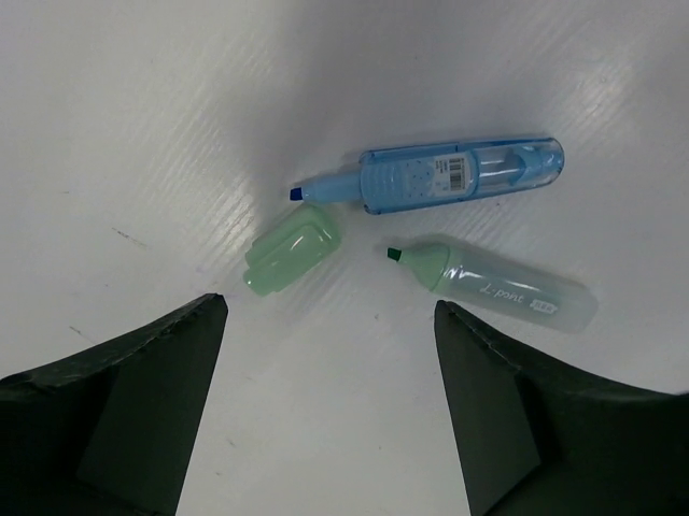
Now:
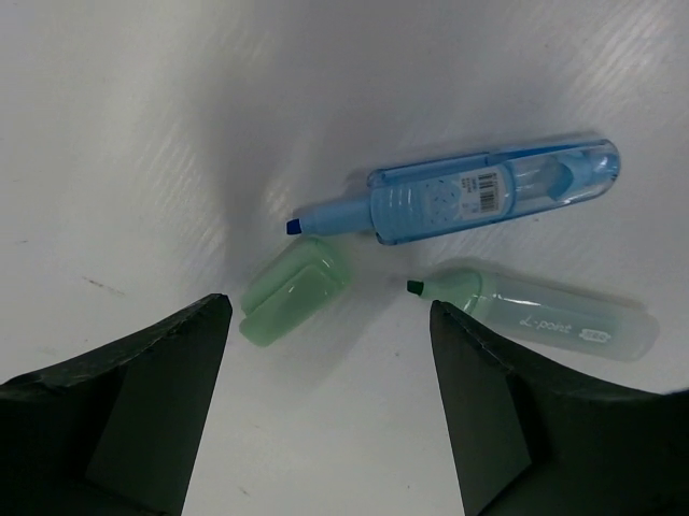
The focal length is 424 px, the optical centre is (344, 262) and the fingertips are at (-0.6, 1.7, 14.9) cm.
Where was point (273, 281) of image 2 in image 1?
[275, 240]
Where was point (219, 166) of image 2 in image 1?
[238, 138]
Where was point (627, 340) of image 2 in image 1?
[570, 313]
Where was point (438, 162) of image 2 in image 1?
[419, 147]
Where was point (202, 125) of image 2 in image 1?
[228, 103]
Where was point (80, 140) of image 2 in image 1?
[125, 109]
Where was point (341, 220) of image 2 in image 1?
[336, 191]
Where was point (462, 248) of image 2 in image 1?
[435, 223]
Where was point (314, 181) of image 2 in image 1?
[317, 156]
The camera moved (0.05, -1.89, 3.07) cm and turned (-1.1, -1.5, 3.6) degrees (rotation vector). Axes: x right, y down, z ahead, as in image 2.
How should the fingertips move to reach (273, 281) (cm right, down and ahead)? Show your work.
Same point in image 1: (275, 240)
Lens distortion: small
Corrected for the turn = (275, 240) rotated by (1.1, 1.5, -3.6) degrees = (285, 236)
Parallax in y = 236 − 281 = -45 px
Pixels from centre = 236 − 262 = -26 px
Depth = (focal length × move down − pixels from centre × move ahead) / parallax = (424 × (-1.89) − (-26) × 3.07) / (-45) = (-801.36 − (-79.82)) / (-45) = -721.54 / (-45) = 16.0 cm
Right of the camera = (x − centre x) × depth / focal length = (273 − 344) × 16.0 / 424 = -2.7 cm
Down from the camera = (y − centre y) × depth / focal length = (281 − 262) × 16.0 / 424 = 0.7 cm
Offset = (right, down, depth) − fingertips = (-2.7, 0.7, 16.0) − (-0.6, 1.7, 14.9) = (-2.1, -1.0, 1.1) cm
Would closing now pinch that exact spot? maybe
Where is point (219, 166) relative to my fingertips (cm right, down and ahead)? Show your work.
Same point in image 1: (238, 138)
Lens distortion: small
Corrected for the turn = (238, 138) rotated by (1.1, 1.5, -3.6) degrees = (241, 137)
Parallax in y = 137 − 166 = -29 px
Pixels from centre = 137 − 262 = -125 px
Depth = (focal length × move down − pixels from centre × move ahead) / parallax = (424 × (-1.89) − (-125) × 3.07) / (-29) = (-801.36 − (-383.75)) / (-29) = -417.61 / (-29) = 14.4 cm
Right of the camera = (x − centre x) × depth / focal length = (219 − 344) × 14.4 / 424 = -4.2 cm
Down from the camera = (y − centre y) × depth / focal length = (166 − 262) × 14.4 / 424 = -3.3 cm
Offset = (right, down, depth) − fingertips = (-4.2, -3.3, 14.4) − (-0.6, 1.7, 14.9) = (-3.6, -5.0, -0.5) cm
Would closing now pinch that exact spot? no
